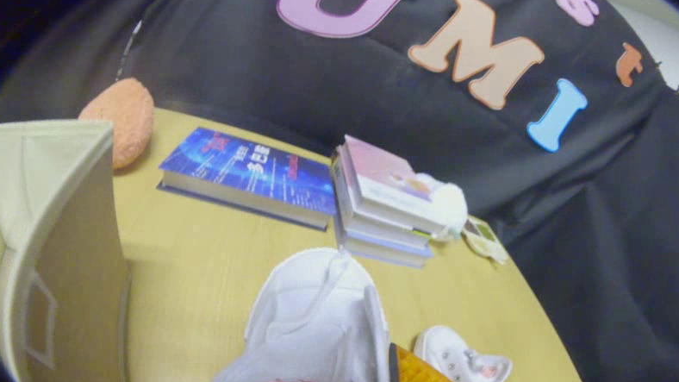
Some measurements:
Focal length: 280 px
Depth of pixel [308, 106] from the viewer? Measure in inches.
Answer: 27.8
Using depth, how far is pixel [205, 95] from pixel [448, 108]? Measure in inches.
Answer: 25.6
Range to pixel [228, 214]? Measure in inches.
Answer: 14.6
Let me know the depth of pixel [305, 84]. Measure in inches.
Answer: 26.5
